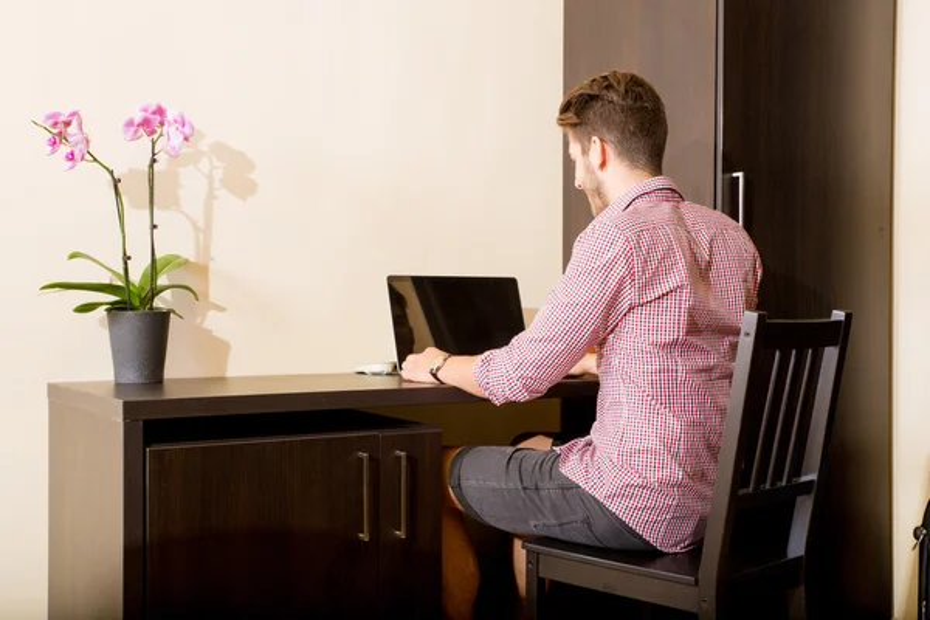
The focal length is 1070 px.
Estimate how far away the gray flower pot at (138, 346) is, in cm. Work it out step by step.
Edges: (138, 310), (138, 384)
Actual span ≈ 14.8 cm
Apparent span = 384 - 310 = 74 px
Distance = focal length × actual span / apparent span = 1070 × 14.8 / 74 = 214.0 cm
